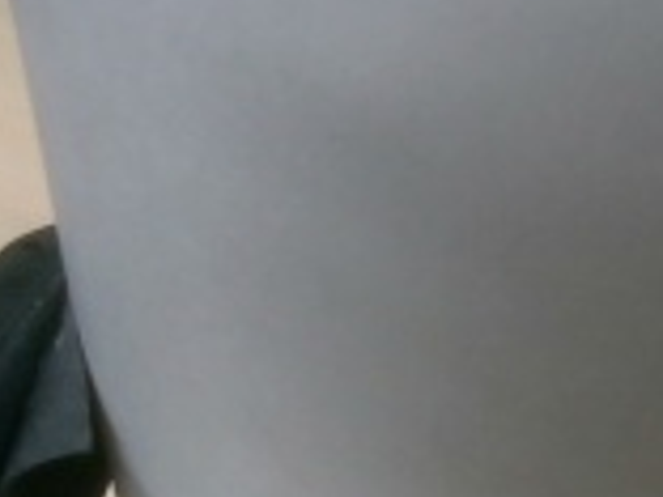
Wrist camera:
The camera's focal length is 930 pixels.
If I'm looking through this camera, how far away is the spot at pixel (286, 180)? 49 mm
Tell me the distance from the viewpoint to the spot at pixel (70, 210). 62 mm
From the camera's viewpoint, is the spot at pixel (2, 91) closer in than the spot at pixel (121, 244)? No
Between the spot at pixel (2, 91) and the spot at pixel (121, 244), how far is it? 425 mm
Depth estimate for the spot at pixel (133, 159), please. 54 mm
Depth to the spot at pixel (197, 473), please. 64 mm
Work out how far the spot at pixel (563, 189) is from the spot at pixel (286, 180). 14 mm
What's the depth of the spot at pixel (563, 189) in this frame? 45 mm
